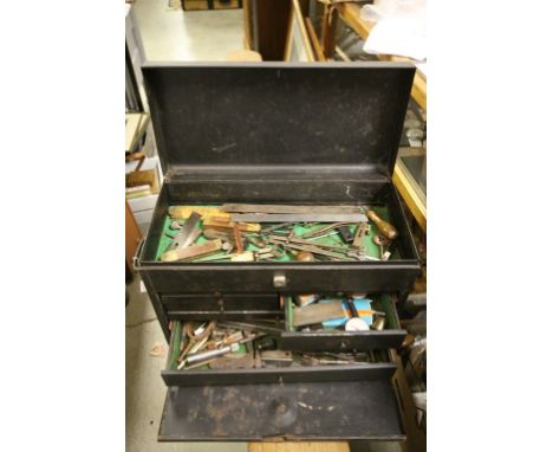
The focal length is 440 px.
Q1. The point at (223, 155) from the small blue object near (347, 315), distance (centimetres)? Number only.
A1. 39.7

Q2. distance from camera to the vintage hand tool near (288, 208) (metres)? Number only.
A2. 0.890

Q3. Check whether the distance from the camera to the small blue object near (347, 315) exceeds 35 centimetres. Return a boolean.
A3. True

